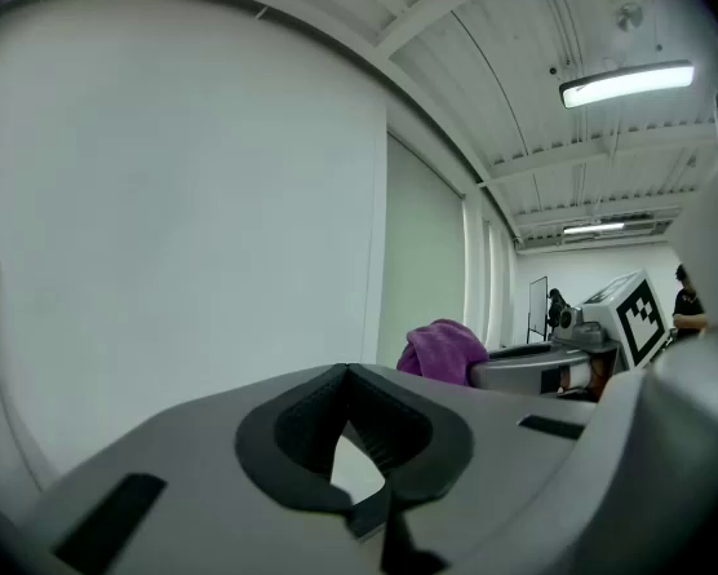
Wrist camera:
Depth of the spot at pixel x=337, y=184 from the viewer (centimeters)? Looks like 80.9 centimeters.
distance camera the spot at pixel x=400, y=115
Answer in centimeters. 128.3 centimeters, roughly.
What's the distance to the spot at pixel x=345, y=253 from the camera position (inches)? Around 33.0 inches.
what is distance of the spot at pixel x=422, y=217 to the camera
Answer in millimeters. Around 1662 millimeters.
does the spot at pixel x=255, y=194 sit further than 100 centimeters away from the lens no
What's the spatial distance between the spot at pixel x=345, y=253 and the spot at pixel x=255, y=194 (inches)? 17.2 inches or so.
